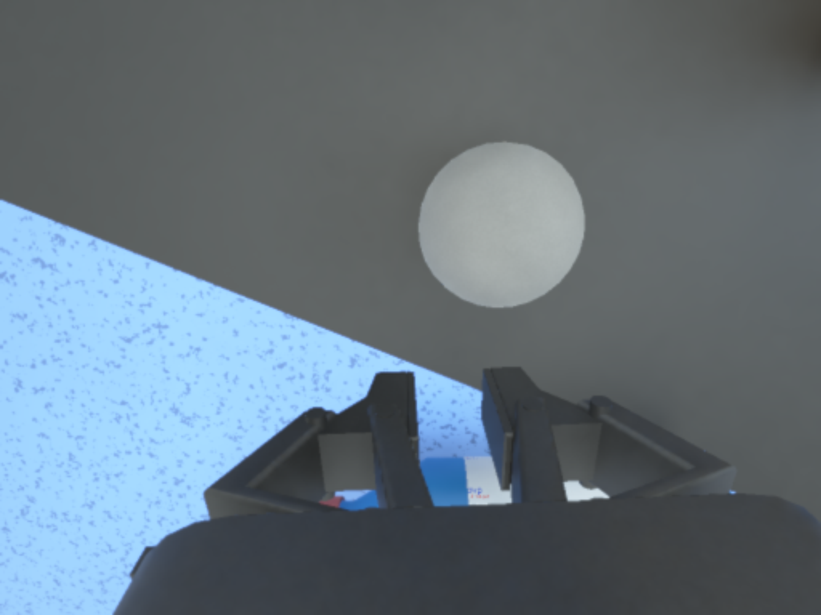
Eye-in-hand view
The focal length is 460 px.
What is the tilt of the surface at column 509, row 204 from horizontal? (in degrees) 23 degrees.
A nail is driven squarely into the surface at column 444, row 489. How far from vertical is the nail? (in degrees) 77 degrees.
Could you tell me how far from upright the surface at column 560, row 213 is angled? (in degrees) 52 degrees.
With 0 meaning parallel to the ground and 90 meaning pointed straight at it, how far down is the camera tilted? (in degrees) 69 degrees.
